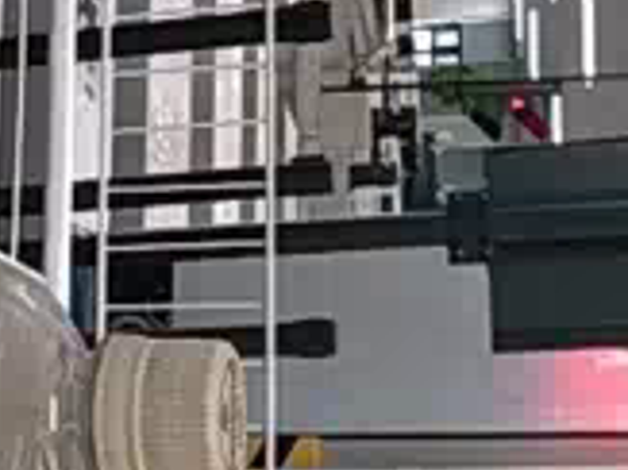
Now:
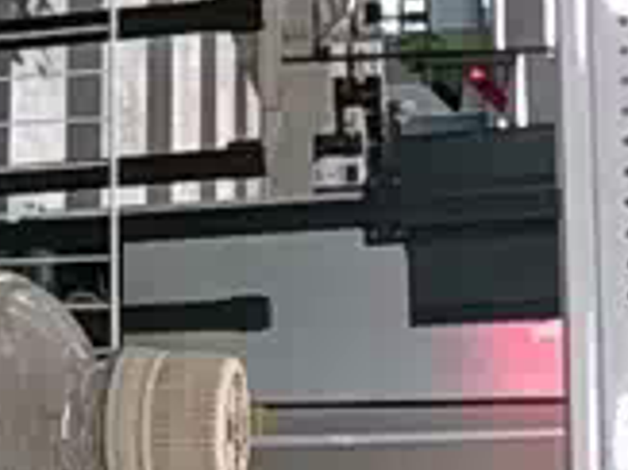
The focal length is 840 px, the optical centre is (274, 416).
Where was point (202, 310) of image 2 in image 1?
[263, 333]
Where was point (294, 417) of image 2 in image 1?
[355, 450]
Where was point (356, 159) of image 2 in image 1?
[391, 190]
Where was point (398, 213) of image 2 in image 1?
[486, 229]
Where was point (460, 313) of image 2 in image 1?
[546, 339]
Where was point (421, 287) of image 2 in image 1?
[504, 310]
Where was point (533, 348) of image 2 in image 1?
[599, 379]
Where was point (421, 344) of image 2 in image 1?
[488, 373]
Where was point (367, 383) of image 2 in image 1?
[429, 413]
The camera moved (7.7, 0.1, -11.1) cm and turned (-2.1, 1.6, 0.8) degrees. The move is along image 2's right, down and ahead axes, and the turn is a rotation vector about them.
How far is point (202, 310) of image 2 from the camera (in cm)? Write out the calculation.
Match in image 1: (263, 333)
Lens distortion: small
Without the rotation = (263, 333) rotated by (2.1, -1.6, -0.8) degrees = (238, 302)
Parallax in x = 238 - 202 = 36 px
Pixels from centre = 238 - 274 = -36 px
Depth = (focal length * move right - pixels from centre * move ahead) / parallax = (840 * 7.7 - (-36) * (-11.1)) / 36 = (6468 - 399.6) / 36 = 6068.4 / 36 = 168.6 cm
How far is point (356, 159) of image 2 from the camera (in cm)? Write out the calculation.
Match in image 1: (391, 190)
Lens distortion: small
Without the rotation = (391, 190) rotated by (2.1, -1.6, -0.8) degrees = (365, 156)
Parallax in x = 365 - 356 = 9 px, too small to triangulate
Depth ≈ 886.6 cm
